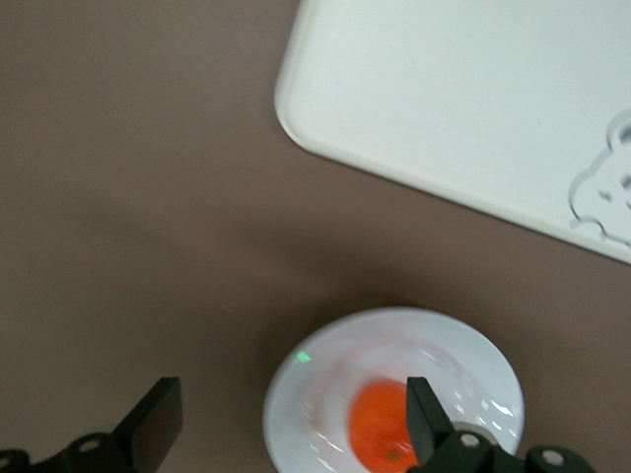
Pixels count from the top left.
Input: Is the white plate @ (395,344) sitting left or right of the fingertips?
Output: right
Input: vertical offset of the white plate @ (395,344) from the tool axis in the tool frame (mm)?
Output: down: 38 mm
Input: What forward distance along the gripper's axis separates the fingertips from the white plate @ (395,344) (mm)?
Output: 152 mm
